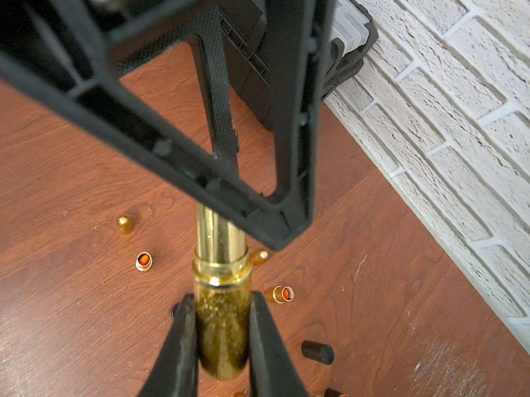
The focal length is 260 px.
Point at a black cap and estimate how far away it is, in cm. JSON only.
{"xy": [317, 351], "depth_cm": 32.9}
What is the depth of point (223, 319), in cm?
7.9
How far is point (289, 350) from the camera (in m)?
0.353
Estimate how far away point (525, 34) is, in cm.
33.7
